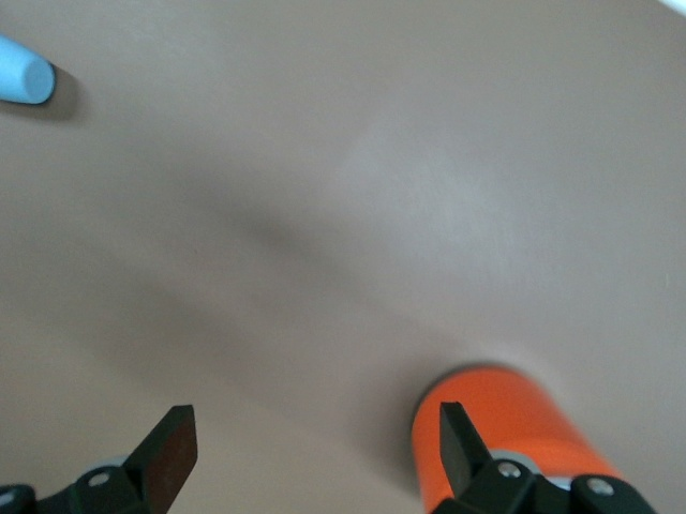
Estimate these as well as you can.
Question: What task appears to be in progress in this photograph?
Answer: The gripper appears to be positioned for manipulating rounded, cup-like objects on a plain surface, although the exact task is unclear.

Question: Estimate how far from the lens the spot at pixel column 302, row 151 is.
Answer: 483mm

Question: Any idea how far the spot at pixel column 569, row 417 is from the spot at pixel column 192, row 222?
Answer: 519mm

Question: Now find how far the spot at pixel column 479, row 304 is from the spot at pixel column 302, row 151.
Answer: 276mm

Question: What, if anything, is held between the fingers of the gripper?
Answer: Nothing between the fingers

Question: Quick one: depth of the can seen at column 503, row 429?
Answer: 366mm

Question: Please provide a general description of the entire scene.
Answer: The photograph shows a plain, greyish surface with soft shadows and a faint reflection of light. An orange, rounded object lies at the lower right beside one of two black gripper fingers, and a light blue, rounded object is partly visible at the upper left. The space between the two fingers is empty.

